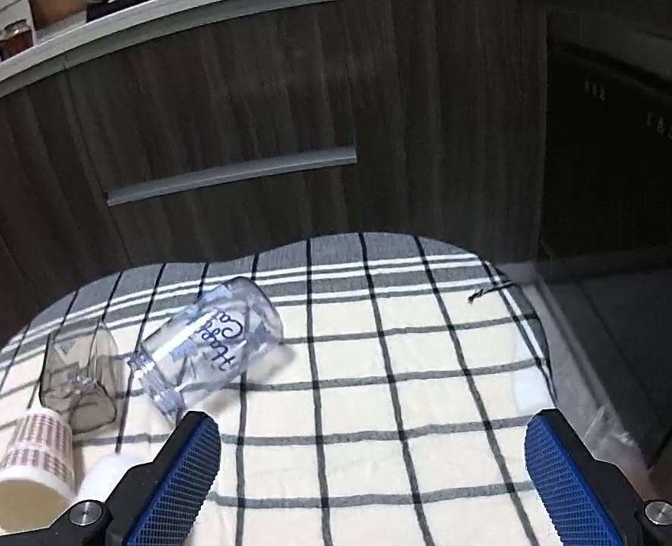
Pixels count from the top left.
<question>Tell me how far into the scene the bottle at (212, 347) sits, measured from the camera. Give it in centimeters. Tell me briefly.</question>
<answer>Seen from the camera, the bottle at (212, 347) lies at a depth of 34.9 cm.</answer>
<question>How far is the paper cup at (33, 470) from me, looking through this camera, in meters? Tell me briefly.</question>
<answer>The paper cup at (33, 470) sits 0.252 m from the camera.</answer>
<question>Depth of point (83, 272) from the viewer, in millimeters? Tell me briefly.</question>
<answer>Point (83, 272) has a depth from the camera of 1146 mm.</answer>
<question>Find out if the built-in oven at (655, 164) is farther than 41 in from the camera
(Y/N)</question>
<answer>N</answer>
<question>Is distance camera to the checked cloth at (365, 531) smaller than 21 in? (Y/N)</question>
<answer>Y</answer>
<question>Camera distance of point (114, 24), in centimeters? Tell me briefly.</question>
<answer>The estimated depth of point (114, 24) from the camera is 78.2 cm.</answer>
